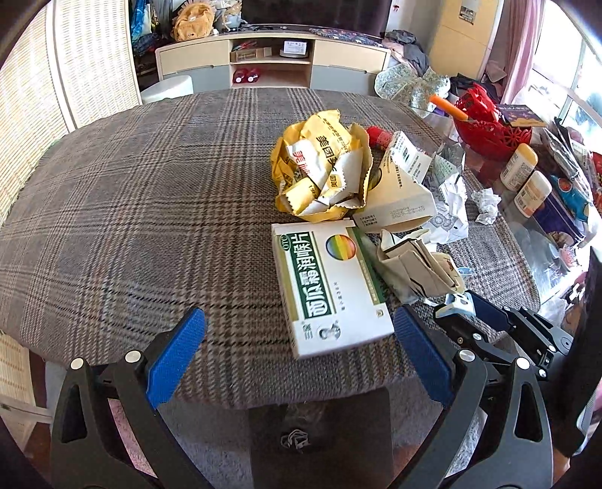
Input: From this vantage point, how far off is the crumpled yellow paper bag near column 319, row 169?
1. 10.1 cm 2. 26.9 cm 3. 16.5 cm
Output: 3.
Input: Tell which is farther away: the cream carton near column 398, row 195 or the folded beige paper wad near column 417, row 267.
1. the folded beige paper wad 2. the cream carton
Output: 2.
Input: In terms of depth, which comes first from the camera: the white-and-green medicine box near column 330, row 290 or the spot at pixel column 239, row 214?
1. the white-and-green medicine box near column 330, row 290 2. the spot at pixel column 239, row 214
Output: 1.
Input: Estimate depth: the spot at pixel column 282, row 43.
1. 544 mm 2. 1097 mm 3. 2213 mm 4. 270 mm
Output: 2.
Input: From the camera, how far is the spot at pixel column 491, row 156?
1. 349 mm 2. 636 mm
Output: 1.
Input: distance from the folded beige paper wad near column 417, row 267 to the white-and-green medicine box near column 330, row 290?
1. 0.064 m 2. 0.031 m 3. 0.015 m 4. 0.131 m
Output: 1.
